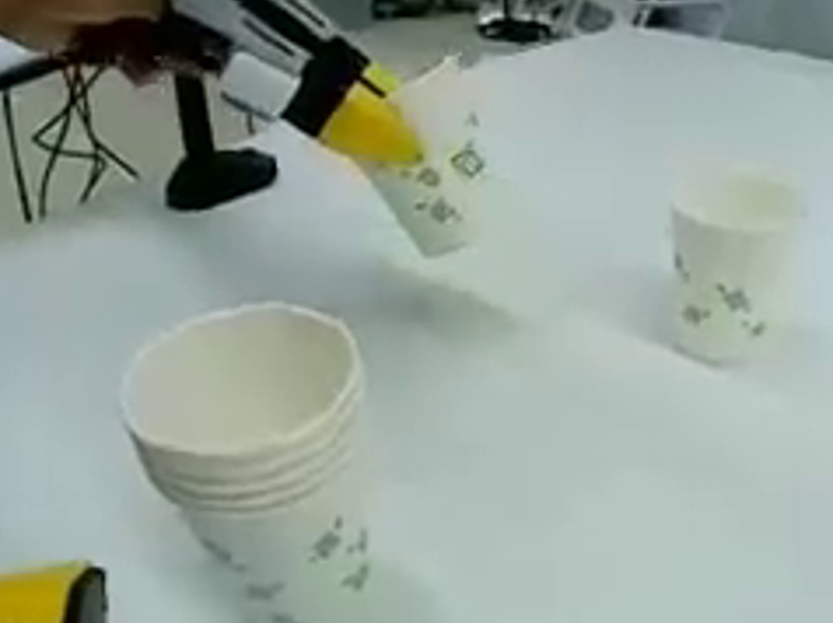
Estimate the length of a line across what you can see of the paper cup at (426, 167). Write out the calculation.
True span ≈ 8.8 cm
Opposite edges: (412, 81), (441, 254)
Span in the image = √((441 - 412)² + (254 - 81)²) = 175 px
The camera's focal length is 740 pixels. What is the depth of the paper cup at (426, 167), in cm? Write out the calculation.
Distance = focal length × true span / span in the image = 740 × 8.8 / 175 = 37.2 cm
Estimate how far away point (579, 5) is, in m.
2.358
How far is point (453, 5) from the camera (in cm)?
547.8
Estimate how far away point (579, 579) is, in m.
0.259
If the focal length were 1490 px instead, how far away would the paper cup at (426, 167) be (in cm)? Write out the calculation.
Distance = focal length × true span / span in the image = 1490 × 8.8 / 175 = 74.9 cm
